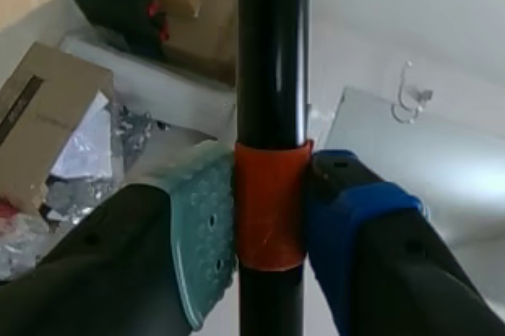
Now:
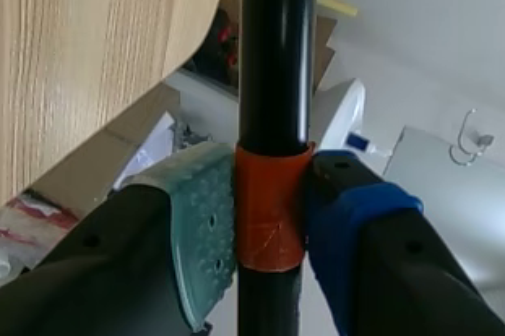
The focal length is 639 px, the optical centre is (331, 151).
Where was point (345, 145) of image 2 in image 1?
hidden
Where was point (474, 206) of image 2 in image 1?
[423, 166]
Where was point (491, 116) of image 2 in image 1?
[426, 69]
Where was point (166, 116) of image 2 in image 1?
[99, 96]
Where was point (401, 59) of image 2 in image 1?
[336, 22]
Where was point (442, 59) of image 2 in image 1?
[375, 18]
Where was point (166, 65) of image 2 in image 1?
out of view
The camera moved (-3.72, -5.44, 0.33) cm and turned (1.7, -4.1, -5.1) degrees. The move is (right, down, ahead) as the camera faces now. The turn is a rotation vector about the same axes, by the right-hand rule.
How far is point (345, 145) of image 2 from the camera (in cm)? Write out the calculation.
In image 1: hidden, so can't triangulate
Estimated depth ≈ 234.9 cm
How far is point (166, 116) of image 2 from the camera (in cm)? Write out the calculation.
In image 1: (99, 96)
Lens distortion: small
Corrected for the turn = (99, 96) rotated by (-1.7, 4.1, 5.1) degrees = (155, 98)
Parallax in y = 98 - 116 = -18 px
Pixels from centre = 98 - 151 = -53 px
Depth = (focal length * move down - pixels from centre * move ahead) / parallax = (639 * (-5.44) - (-53) * 0.33) / (-18) = (-3476.16 - (-17.49)) / (-18) = -3458.67 / (-18) = 192.1 cm
